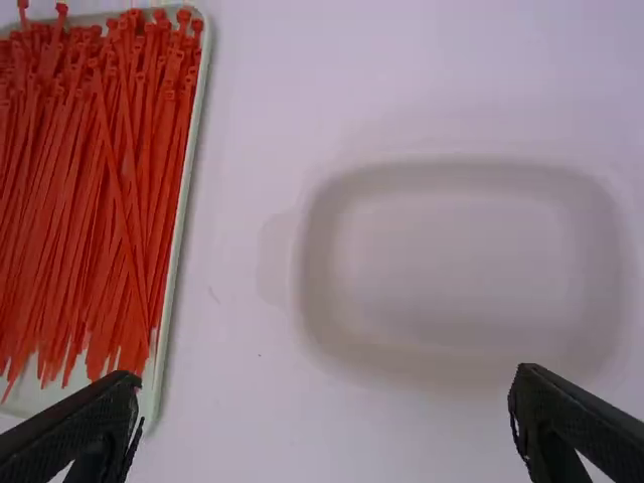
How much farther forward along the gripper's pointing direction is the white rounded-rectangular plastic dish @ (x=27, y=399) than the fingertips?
0.183 meters
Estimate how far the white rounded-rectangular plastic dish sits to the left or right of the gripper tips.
left 0.266 meters
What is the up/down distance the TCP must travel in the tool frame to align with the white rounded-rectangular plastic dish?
down 0.203 meters
